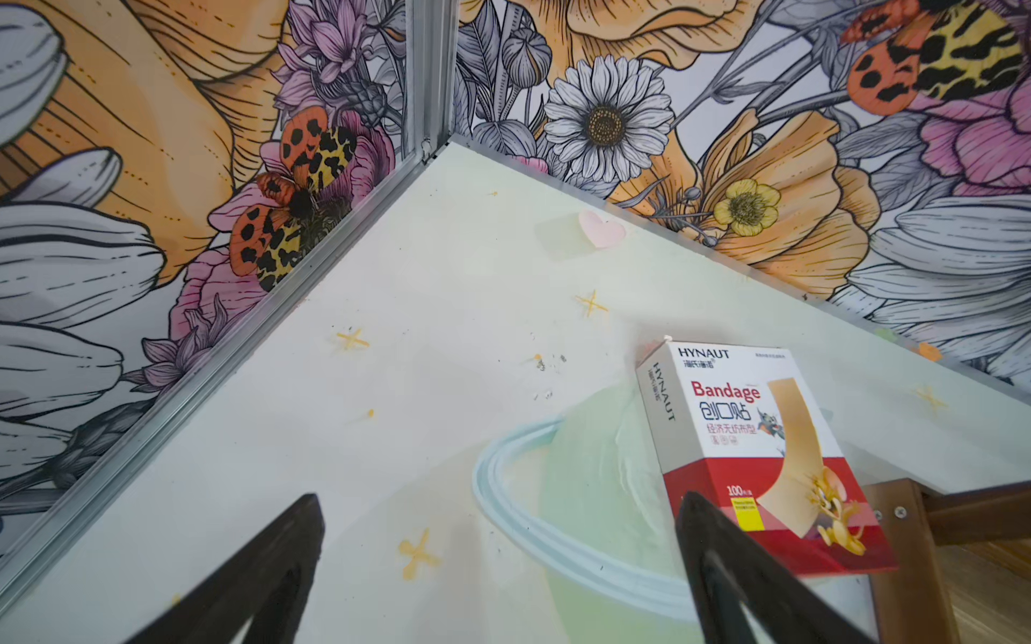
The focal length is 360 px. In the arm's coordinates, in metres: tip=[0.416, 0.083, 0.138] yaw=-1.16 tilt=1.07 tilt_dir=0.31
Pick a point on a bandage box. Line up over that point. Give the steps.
Bandage box: pixel (746, 446)
Going straight down, the gripper lands at: (462, 546)
Gap right in the image ≈ 0.169 m
Gap up in the image ≈ 0.050 m
Image right, in the arm's axes = (cos(yaw), sin(yaw)) = (cos(-1.16), sin(-1.16)) = (0.399, -0.917)
Image up, in the arm's axes = (-sin(yaw), cos(yaw)) = (0.917, 0.399)
Move = gap right × image right + gap up × image up = 0.169 × (0.399, -0.917) + 0.050 × (0.917, 0.399) = (0.113, -0.135) m
Target = tip + move = (0.416, 0.083) + (0.113, -0.135) = (0.529, -0.052) m
Length of the move = √(0.113² + (-0.135)²) = 0.176 m
Already lined up (within 0.02 m)? 0.176 ≥ 0.02, so no
